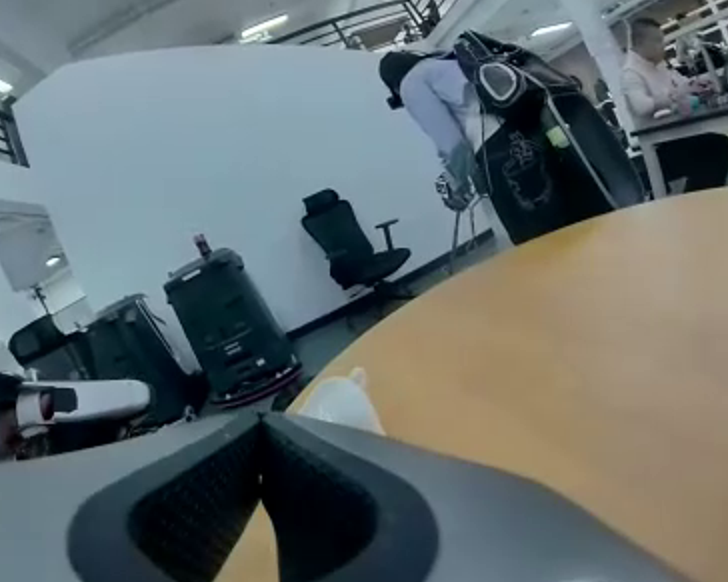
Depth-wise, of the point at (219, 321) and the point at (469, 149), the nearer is the point at (469, 149).
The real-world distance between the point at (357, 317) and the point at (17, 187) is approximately 3.00 m.
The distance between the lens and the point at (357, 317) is 2.43 m.
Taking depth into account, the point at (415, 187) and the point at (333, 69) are 1.29 m apart.
